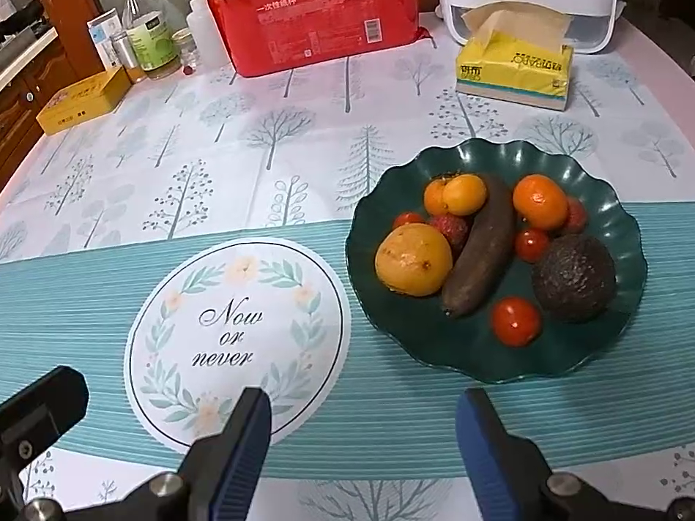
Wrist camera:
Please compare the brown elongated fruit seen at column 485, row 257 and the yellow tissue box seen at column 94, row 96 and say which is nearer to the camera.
brown elongated fruit
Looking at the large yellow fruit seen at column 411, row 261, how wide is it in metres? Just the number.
0.051
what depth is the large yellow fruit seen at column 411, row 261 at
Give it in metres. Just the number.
0.304
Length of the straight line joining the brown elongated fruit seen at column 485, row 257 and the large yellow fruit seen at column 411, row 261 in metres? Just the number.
0.053
